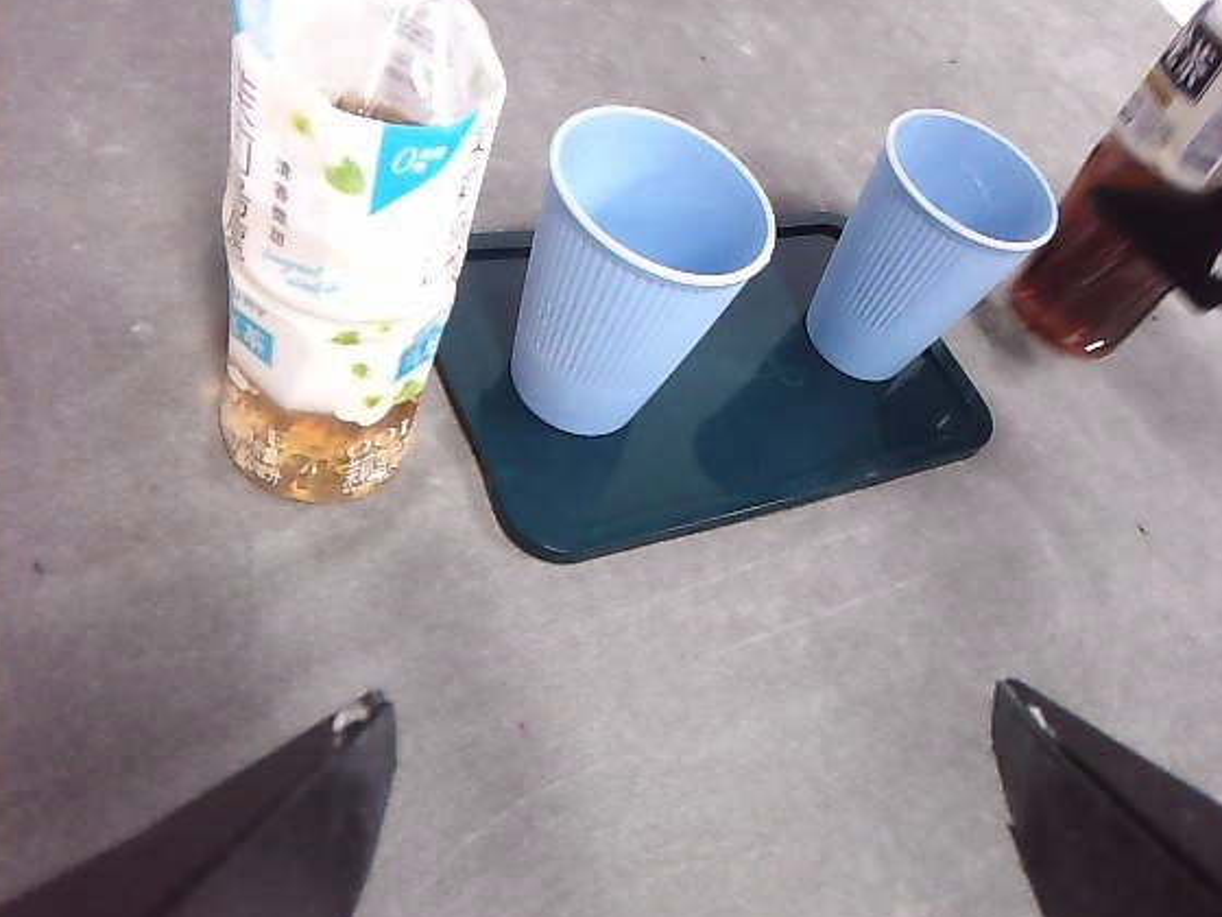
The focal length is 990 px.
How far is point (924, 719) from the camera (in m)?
0.399
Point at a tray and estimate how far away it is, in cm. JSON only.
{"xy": [756, 431], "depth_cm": 44.4}
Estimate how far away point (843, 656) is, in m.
0.401
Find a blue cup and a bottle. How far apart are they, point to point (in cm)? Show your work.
Blue cup: pixel (921, 258), depth ≈ 41.7 cm
Bottle: pixel (367, 84), depth ≈ 23.5 cm
Gap across the image ≈ 17.2 cm
Depth gap = 41.7 - 23.5 = 18.2 cm
Distance = √(gap across the image² + depth gap²) = √(17.2² + 18.2²) = 25.0 cm
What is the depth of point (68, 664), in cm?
29.2
